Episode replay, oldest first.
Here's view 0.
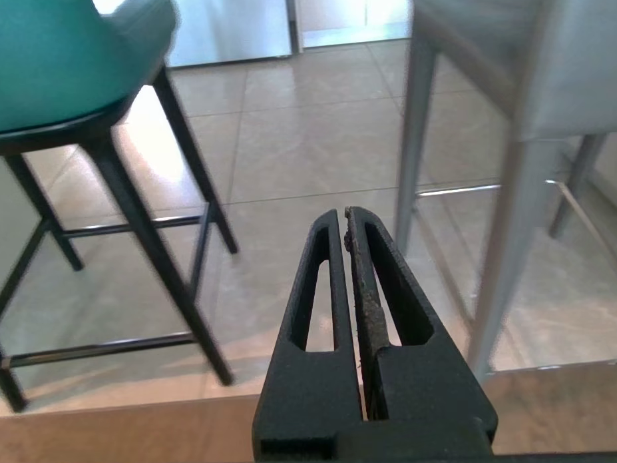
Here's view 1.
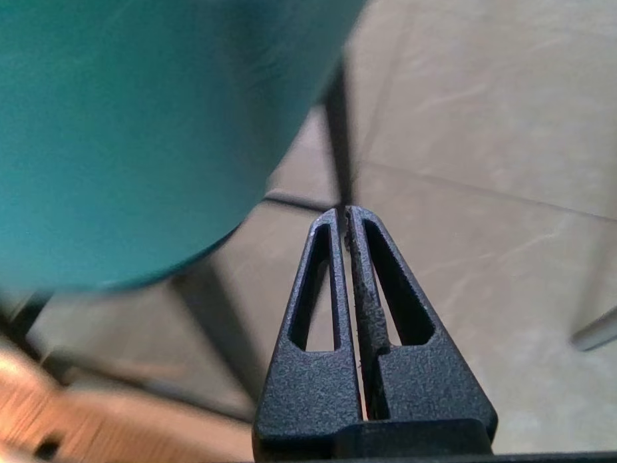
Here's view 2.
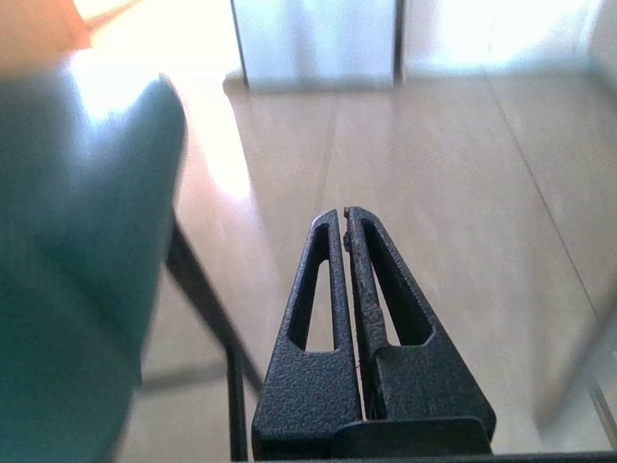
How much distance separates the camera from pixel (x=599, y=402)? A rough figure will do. 713 mm.
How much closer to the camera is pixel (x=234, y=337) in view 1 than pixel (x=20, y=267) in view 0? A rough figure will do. 494 mm.
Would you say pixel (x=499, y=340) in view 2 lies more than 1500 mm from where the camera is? No.
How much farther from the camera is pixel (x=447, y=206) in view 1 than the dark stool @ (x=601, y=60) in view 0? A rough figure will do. 498 mm.
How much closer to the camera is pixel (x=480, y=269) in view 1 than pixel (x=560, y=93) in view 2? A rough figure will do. 723 mm.
